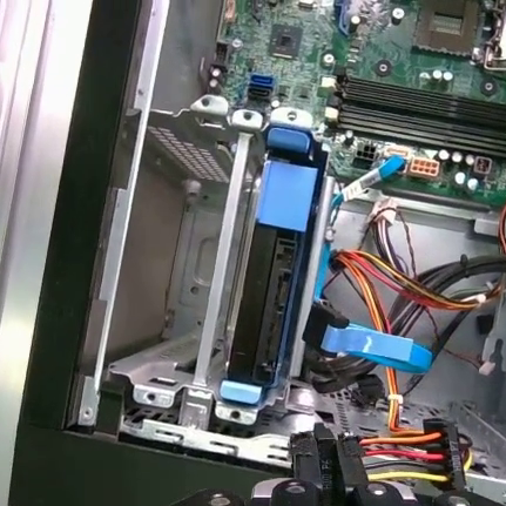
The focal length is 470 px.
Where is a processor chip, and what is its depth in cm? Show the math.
Location: (449, 22)
Edge pixels: (418, 20), (477, 29)
Apparent span = √((477 − 418)² + (29 − 20)²) = 60 px
Real span ≈ 4.1 cm
Depth = focal length × real span / apparent span = 470 × 4.1 / 60 = 32.1 cm
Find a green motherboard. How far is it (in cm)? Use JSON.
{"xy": [415, 46], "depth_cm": 32.1}
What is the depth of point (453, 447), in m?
0.172
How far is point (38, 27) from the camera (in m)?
0.352
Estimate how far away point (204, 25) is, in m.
0.299
